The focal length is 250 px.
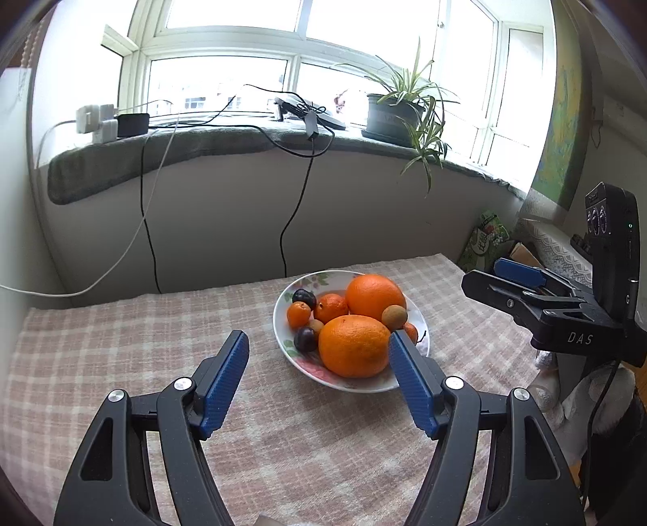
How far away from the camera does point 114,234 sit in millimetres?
313

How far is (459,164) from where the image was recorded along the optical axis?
0.57 metres

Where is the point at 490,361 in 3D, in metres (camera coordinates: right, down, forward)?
(0.239, 0.127, 0.269)

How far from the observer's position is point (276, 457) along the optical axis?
0.538 feet

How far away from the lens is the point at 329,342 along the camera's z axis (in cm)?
21.1

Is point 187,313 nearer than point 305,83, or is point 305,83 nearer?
point 187,313

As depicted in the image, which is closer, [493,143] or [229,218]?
[229,218]

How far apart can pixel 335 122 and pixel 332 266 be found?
1.380 ft

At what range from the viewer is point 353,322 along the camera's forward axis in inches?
8.49

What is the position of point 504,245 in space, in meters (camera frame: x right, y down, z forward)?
(0.655, -0.083, 0.698)

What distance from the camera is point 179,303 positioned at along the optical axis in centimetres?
28.5

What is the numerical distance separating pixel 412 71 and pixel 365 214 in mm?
390

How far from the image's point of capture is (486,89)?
1.23 metres

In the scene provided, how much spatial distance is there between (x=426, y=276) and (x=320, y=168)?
276 millimetres

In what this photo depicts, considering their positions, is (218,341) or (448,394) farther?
(218,341)

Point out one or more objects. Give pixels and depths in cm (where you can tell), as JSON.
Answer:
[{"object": "checked cloth", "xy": [121, 343], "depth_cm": 21.2}, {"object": "brown kiwi-like fruit", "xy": [394, 317], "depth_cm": 23.2}, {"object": "potted plant", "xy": [398, 117]}, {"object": "flowered white plate", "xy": [283, 335], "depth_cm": 24.1}]

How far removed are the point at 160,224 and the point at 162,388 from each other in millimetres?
268

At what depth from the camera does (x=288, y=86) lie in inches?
36.15
